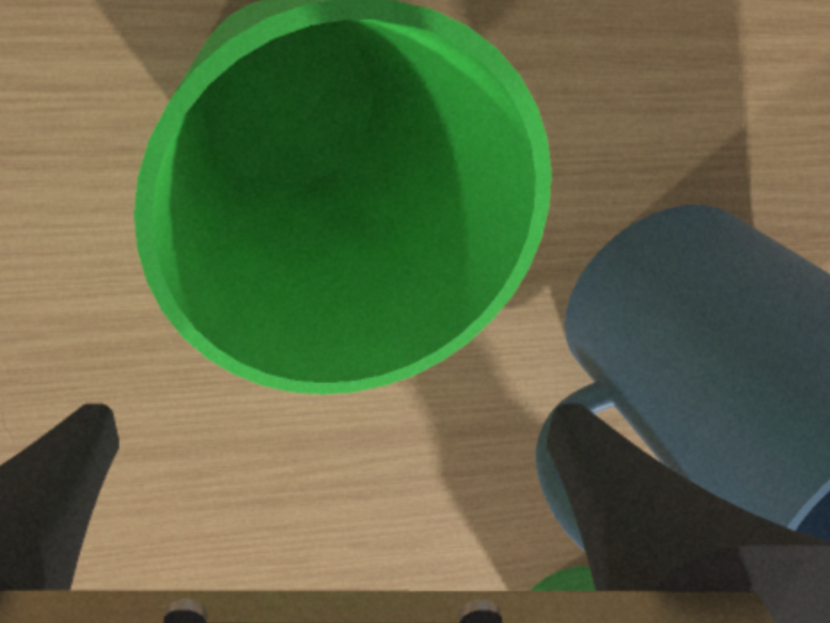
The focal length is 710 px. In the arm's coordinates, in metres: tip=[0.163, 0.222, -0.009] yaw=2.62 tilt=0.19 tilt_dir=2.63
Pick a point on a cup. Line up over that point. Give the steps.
Cup: pixel (341, 193)
Spot straight below the gripper: (307, 338)
Error right in the picture ≈ 0.018 m
Error up in the picture ≈ 0.010 m
Picture right, in the arm's axes = (cos(yaw), sin(yaw)) = (cos(2.62), sin(2.62)) = (-0.867, 0.498)
Picture up, in the arm's axes = (-sin(yaw), cos(yaw)) = (-0.498, -0.867)
Move = error right * picture right + error up * picture up = 0.018 * (-0.867, 0.498) + 0.010 * (-0.498, -0.867) = (-0.021, 0.000) m
New position = tip + move = (0.163, 0.222) + (-0.021, 0.000) = (0.142, 0.222) m
Length of the move = sqrt((-0.021)^2 + 0.000^2) = 0.021 m
Lined up before the move (within 0.02 m)? 0.021 >= 0.02, so no
